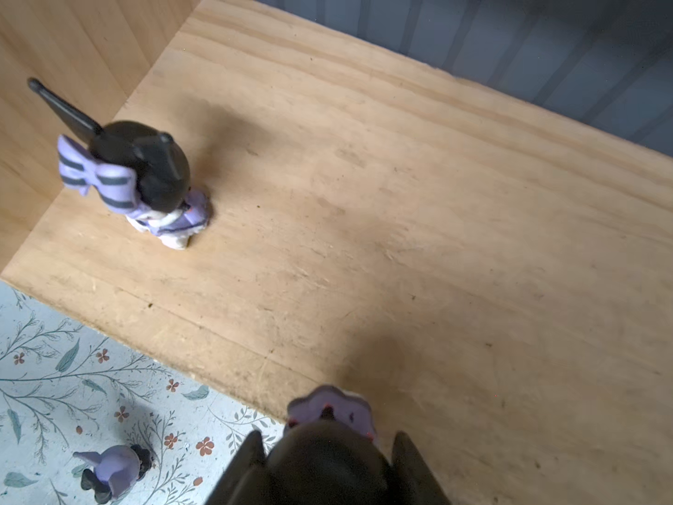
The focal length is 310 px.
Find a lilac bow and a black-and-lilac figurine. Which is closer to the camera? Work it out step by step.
Lilac bow: pixel (84, 170), depth: about 10.4 cm
Black-and-lilac figurine: pixel (121, 464), depth: about 26.9 cm
Comparison: 10.4 < 26.9
Answer: lilac bow
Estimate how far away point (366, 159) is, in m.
0.165
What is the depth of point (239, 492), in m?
0.070
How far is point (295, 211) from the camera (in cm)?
15.5
